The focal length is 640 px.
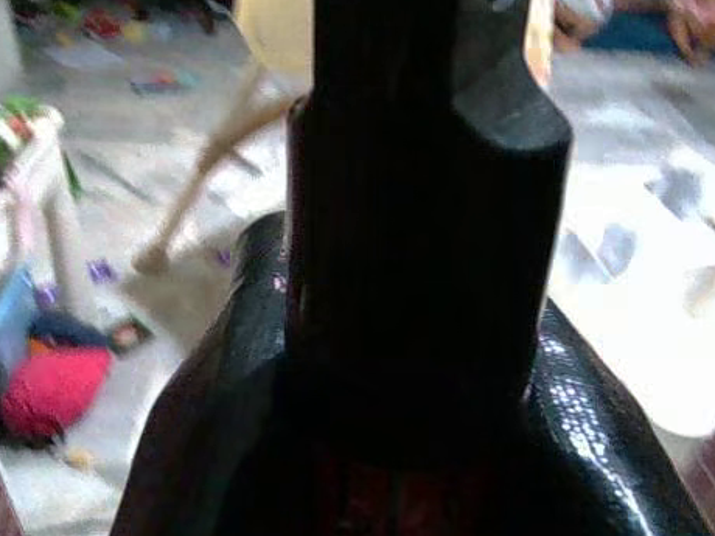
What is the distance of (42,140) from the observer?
3.017 ft

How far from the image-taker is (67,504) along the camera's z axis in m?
0.900

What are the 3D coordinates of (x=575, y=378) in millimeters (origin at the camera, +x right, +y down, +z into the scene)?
(21, 11, 63)

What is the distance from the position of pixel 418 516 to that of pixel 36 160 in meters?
0.978

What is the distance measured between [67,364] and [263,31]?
0.610 metres

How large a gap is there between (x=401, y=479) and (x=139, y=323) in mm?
1209

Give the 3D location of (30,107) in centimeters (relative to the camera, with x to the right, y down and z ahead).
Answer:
(-50.6, -24.7, 94.8)

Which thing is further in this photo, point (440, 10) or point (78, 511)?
point (78, 511)

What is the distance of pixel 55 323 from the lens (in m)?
1.102

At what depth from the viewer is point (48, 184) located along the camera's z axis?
964mm

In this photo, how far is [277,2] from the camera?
2.876ft

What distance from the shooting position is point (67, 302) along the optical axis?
113.3 cm

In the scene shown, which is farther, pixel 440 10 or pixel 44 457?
pixel 44 457

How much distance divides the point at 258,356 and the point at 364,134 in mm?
25

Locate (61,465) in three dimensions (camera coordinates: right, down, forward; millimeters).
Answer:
(-443, 296, 947)

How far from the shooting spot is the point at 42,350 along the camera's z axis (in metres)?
1.056

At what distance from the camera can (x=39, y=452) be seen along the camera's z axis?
95.9cm

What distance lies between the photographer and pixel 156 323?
1.198 metres

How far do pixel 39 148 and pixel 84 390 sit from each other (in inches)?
15.19
